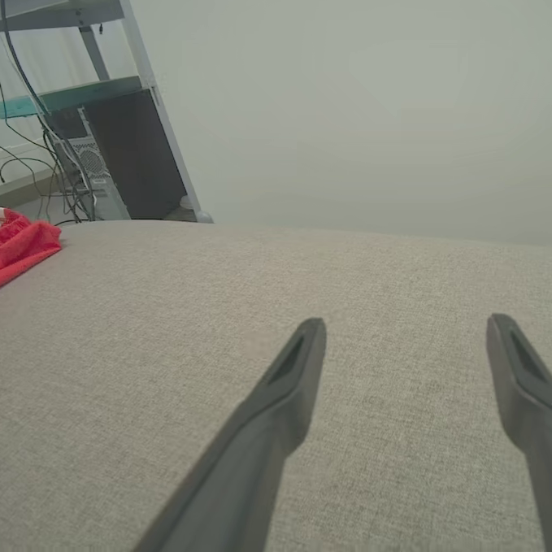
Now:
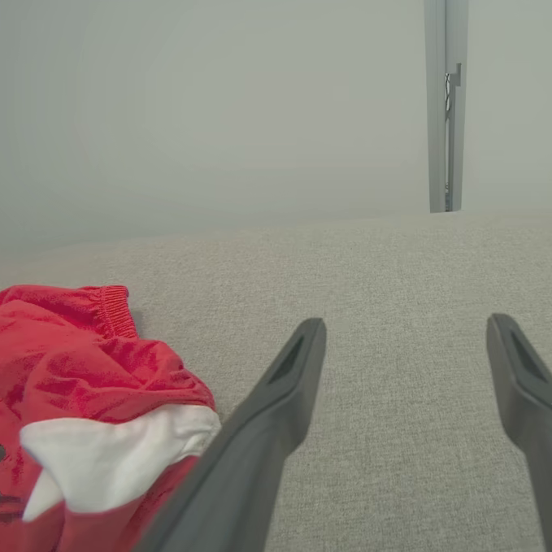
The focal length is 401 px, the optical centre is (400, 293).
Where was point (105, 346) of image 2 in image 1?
moved
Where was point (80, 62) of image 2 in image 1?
[332, 43]
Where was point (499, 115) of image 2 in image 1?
out of view
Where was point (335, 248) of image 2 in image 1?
out of view
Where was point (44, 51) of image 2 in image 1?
[301, 31]
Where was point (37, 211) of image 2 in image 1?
[266, 186]
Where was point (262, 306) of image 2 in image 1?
hidden
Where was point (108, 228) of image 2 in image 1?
[321, 212]
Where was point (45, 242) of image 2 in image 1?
[267, 216]
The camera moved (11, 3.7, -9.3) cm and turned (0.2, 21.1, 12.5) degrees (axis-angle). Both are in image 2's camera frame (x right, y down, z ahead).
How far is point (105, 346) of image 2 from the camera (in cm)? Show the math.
Match in image 1: it moved, so can't triangulate
Estimated depth ~ 20.3 cm
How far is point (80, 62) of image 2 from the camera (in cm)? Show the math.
Match in image 1: (332, 43)
Lens distortion: too large to triangulate
Estimated depth ~ 63.2 cm
